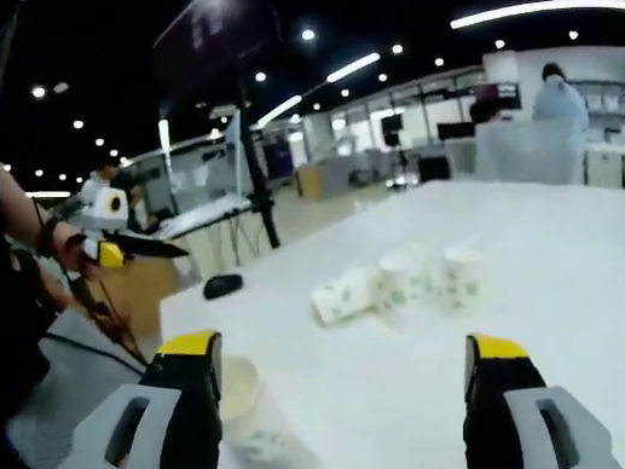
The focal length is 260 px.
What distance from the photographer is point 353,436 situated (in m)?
0.17

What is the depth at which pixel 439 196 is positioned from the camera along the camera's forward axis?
85.4 centimetres

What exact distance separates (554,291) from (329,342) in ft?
1.08

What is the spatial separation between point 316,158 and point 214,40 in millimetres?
5393

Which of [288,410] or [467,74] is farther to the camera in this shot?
[467,74]

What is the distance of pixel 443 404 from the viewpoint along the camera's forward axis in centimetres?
17.7

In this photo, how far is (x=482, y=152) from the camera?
89.2 centimetres

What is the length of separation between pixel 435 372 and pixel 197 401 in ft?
0.79

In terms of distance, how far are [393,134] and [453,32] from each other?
2.38 m

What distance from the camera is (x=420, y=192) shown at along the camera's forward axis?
975mm

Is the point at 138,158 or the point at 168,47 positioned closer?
the point at 168,47

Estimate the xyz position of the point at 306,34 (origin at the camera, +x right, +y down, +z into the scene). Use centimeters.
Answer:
(-15.4, -250.5, 251.7)

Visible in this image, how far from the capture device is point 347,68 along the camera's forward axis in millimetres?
4088

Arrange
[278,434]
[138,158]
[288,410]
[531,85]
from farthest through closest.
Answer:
[138,158] > [531,85] > [288,410] > [278,434]

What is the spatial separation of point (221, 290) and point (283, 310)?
17.6cm

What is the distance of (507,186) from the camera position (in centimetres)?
76.8

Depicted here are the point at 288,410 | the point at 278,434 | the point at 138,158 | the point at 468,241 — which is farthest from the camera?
the point at 138,158

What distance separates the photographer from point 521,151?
745 mm

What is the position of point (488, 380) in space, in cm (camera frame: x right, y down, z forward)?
(5.4, 4.8, 5.8)

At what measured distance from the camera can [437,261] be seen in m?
0.43

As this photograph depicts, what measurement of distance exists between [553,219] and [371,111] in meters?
6.00

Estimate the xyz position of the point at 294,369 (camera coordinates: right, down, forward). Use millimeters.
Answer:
(-25, 163, 281)
